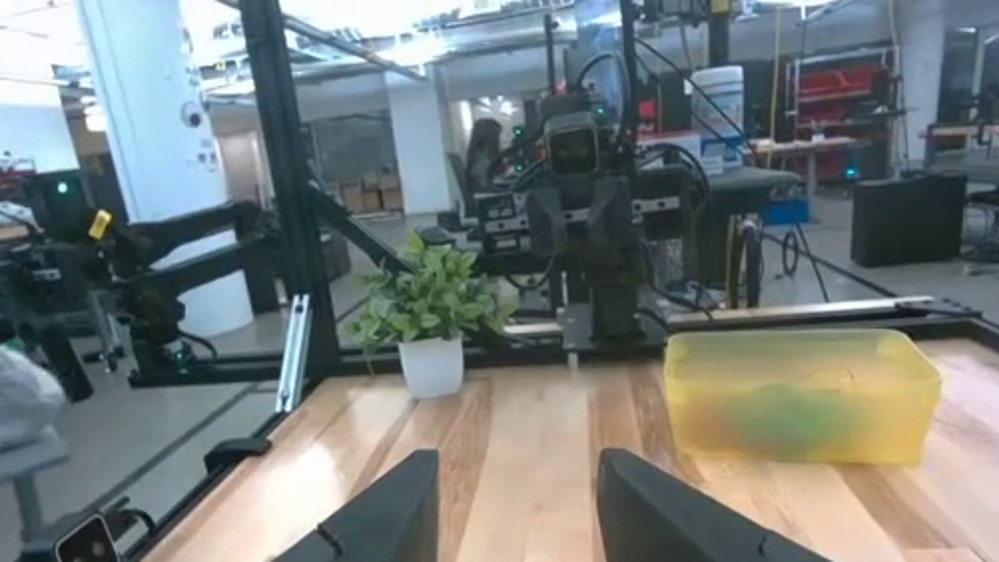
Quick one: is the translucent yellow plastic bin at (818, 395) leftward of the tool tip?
No.
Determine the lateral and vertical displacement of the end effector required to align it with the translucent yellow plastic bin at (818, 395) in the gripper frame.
Right by 25 cm, down by 13 cm.
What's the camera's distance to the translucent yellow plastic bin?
Around 46 cm.
